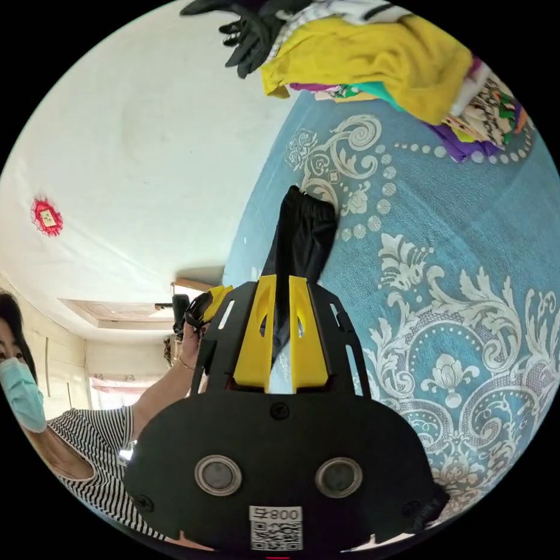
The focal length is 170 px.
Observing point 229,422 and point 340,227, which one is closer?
point 229,422

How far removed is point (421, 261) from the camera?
149 mm

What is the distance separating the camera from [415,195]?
15.0 centimetres

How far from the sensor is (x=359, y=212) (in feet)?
0.740

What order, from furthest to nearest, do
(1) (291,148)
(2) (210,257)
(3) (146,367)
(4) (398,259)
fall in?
1. (3) (146,367)
2. (2) (210,257)
3. (1) (291,148)
4. (4) (398,259)

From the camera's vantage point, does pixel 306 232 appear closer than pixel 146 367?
Yes

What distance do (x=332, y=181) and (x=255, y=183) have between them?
463mm

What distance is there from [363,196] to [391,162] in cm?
6.8

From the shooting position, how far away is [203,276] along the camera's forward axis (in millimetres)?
1189

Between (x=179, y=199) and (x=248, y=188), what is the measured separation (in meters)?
0.299

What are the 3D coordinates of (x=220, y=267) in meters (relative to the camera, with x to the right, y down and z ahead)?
(-0.417, -0.091, 1.137)

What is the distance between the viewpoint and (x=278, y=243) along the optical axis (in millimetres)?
373

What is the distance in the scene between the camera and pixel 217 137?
0.421 metres

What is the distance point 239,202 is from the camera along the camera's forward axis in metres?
0.696

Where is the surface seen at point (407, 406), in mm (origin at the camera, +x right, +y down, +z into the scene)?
(160, 158, 136)

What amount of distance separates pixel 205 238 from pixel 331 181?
2.508ft

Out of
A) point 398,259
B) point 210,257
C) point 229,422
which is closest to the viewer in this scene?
point 229,422

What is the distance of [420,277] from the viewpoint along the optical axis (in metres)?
0.150

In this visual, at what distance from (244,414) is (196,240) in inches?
37.52

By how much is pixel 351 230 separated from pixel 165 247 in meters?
0.967

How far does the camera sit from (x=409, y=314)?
0.517ft

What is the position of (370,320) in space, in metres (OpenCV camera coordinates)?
(0.123, 0.055, 0.205)
